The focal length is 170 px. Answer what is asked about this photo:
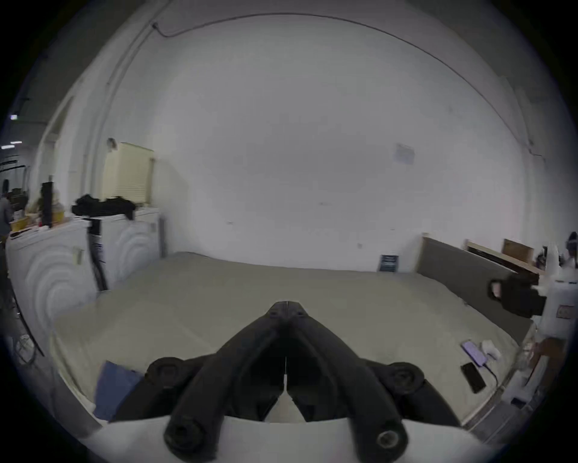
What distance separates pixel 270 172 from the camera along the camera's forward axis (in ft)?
3.730

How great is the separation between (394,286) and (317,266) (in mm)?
573

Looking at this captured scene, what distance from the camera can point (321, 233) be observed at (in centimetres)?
121.0

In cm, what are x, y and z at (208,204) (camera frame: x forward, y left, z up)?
(117.9, 60.7, 20.6)

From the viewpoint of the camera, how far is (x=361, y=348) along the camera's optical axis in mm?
453

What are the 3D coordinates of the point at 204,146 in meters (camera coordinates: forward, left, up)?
(1.098, 0.650, 0.657)

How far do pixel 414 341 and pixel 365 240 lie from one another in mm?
857

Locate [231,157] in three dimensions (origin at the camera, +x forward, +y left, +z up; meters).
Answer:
(1.116, 0.424, 0.544)

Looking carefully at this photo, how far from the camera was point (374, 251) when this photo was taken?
4.055 ft

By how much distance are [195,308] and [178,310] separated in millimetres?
71

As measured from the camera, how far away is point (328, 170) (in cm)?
113.0

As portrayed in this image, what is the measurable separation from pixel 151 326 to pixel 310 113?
1.489m

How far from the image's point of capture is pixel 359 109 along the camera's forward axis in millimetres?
1030

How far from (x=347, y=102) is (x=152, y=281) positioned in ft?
5.628

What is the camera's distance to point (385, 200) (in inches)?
45.73

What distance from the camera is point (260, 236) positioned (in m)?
1.215

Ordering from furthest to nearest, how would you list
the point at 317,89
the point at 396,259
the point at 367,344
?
1. the point at 396,259
2. the point at 317,89
3. the point at 367,344

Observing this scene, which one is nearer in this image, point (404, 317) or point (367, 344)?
point (367, 344)

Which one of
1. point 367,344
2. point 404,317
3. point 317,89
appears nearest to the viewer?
point 367,344

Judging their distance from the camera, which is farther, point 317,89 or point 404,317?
point 317,89

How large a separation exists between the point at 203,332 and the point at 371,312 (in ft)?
2.233

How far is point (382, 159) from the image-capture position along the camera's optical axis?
110.4 centimetres
